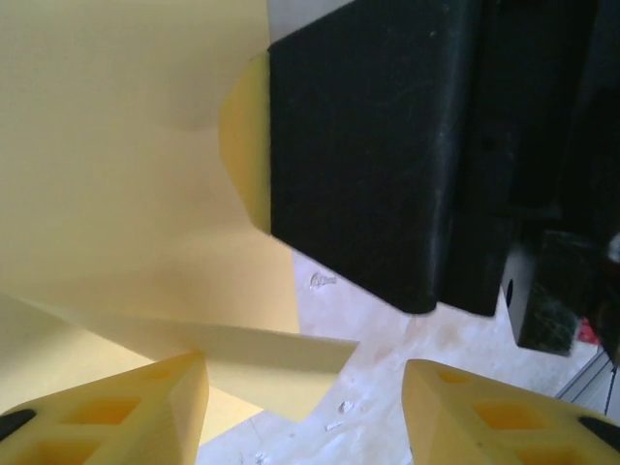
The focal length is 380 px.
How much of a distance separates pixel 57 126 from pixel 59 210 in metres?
0.021

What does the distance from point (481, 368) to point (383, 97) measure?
0.897 ft

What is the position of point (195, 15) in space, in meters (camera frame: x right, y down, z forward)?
(-0.030, -0.061, 0.105)

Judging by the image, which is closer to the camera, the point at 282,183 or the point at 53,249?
the point at 282,183

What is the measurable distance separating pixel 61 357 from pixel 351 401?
13.1 cm

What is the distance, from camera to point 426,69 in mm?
50

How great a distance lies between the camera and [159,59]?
10.2 cm

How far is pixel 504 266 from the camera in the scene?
0.058 meters

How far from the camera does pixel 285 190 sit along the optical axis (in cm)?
6.4

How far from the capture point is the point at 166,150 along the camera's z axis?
10.9 centimetres

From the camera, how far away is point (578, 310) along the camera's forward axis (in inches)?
2.23

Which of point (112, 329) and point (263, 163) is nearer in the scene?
point (263, 163)

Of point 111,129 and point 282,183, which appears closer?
point 282,183

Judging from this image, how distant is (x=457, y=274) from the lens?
61mm

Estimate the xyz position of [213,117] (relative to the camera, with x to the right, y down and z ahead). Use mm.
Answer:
(-27, -36, 115)

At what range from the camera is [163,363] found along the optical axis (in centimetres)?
8.4

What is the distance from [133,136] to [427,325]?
178 mm
